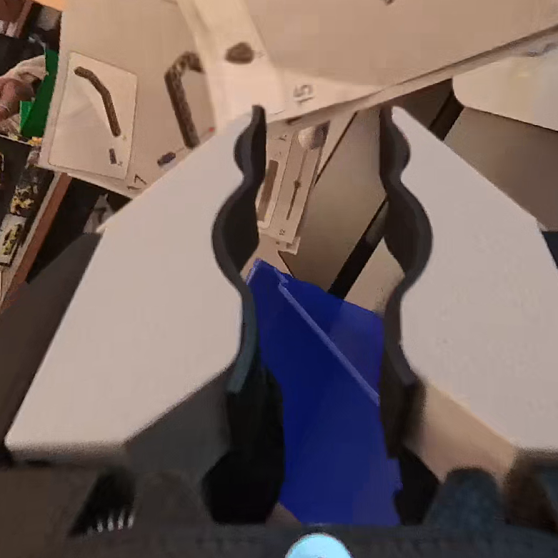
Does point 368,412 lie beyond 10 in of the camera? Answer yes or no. yes
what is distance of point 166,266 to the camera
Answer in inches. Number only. 3.5
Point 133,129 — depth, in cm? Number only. 25.9
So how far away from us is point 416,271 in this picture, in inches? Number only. 3.4
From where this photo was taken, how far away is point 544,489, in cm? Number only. 6.2
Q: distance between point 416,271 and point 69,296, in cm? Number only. 5.1
